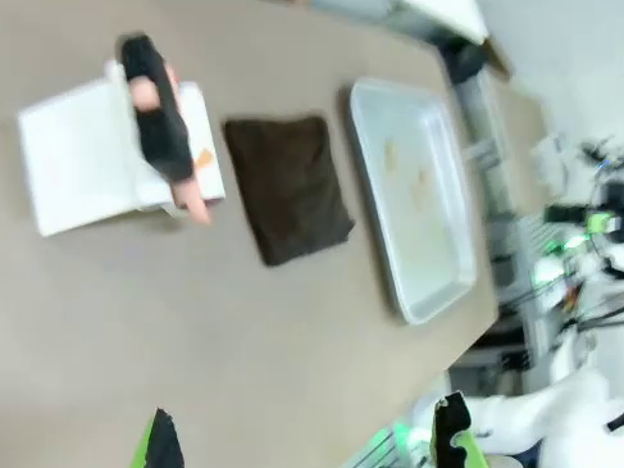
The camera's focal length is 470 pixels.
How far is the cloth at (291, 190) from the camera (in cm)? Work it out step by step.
Actual size ≈ 15.9 cm
Edge pixels: (272, 120), (309, 252)
Apparent size = √((309 - 272)² + (252 - 120)²) = 137 px
Distance from the camera = focal length · actual size / apparent size = 470 · 15.9 / 137 = 54.5 cm
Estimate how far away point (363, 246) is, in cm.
62.2
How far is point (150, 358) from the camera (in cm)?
39.4
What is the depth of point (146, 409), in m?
0.38
